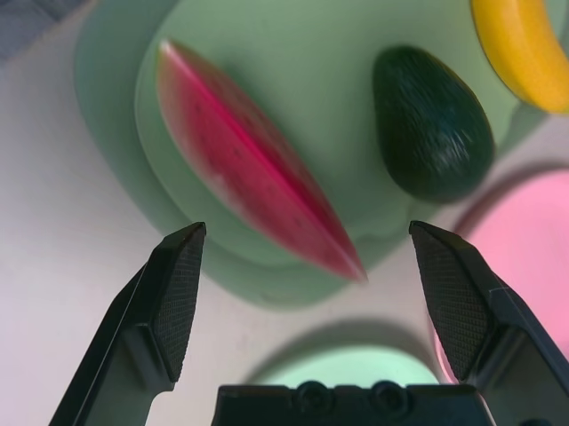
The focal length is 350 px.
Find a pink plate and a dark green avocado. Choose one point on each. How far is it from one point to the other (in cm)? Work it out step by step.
Pink plate: at (520, 235), depth: about 25.1 cm
Dark green avocado: at (433, 126), depth: about 18.4 cm
Offset across the image: about 11.2 cm
Depth offset = 25.1 - 18.4 = 6.7 cm
Distance = sqrt(offset across the image^2 + depth offset^2) = sqrt(11.2^2 + 6.7^2) = 13.1 cm
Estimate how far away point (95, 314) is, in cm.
20.1
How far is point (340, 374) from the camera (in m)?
0.24
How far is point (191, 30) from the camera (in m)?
0.17
